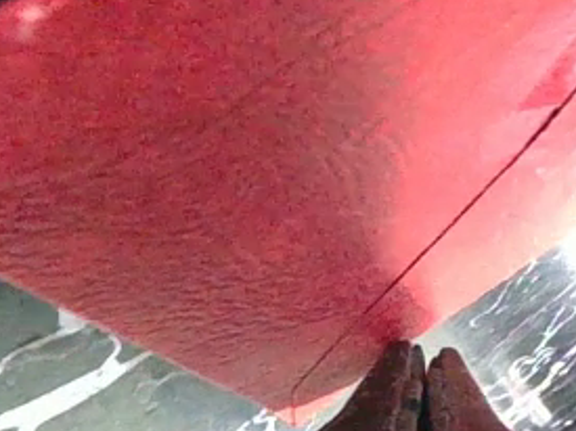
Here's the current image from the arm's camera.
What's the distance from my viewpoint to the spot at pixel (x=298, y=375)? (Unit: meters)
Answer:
0.120m
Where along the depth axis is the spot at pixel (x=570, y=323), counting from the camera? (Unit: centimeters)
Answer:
22.8cm
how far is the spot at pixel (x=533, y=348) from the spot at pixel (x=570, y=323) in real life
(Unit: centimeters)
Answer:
1.2cm
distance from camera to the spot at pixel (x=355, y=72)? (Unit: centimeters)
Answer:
7.0cm
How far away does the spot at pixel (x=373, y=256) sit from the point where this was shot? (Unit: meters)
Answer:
0.101m
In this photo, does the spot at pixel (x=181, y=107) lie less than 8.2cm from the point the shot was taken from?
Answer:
Yep
